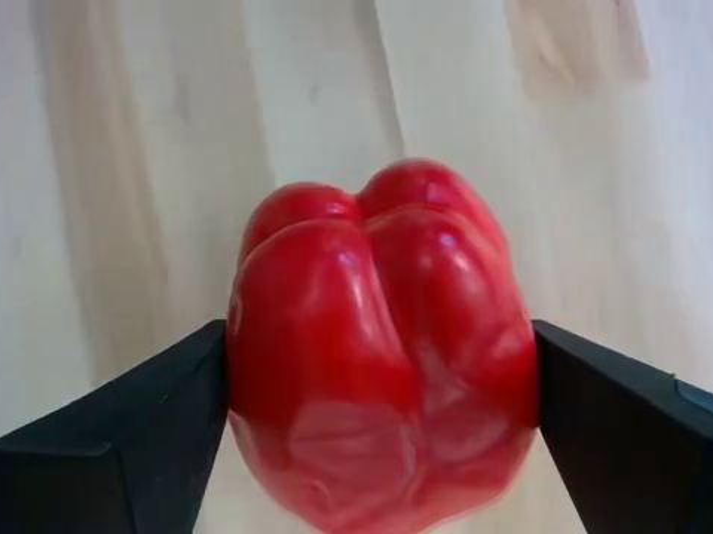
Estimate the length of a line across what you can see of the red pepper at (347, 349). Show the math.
Physical size ≈ 5.9 cm
Edges: (227, 356), (532, 339)
Apparent size = sqrt((532 - 227)^2 + (356 - 339)^2) = 305 px
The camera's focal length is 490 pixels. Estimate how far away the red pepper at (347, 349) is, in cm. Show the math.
Distance = focal length * physical size / apparent size = 490 * 5.9 / 305 = 9.5 cm
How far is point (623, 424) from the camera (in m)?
0.073
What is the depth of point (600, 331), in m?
0.161
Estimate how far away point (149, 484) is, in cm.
6.7
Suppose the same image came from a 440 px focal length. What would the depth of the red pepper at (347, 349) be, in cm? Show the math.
Distance = focal length * physical size / apparent size = 440 * 5.9 / 305 = 8.5 cm
